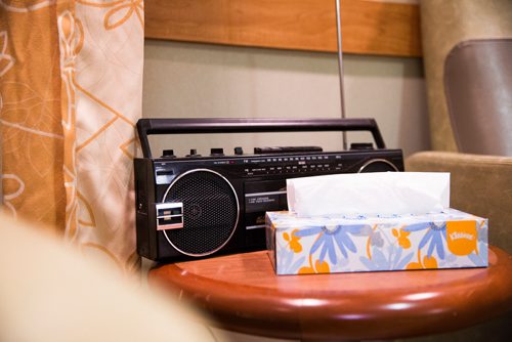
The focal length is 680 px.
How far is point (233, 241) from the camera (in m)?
0.818
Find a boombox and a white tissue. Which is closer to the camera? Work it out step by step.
Boombox: at (233, 182), depth ≈ 82.0 cm
White tissue: at (371, 193), depth ≈ 74.5 cm
Depths: 74.5 < 82.0
Answer: white tissue
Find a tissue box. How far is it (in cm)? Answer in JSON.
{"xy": [375, 242], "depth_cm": 70.8}
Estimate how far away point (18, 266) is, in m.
0.487
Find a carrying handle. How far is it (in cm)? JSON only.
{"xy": [252, 128], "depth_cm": 90.6}
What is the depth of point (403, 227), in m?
0.707
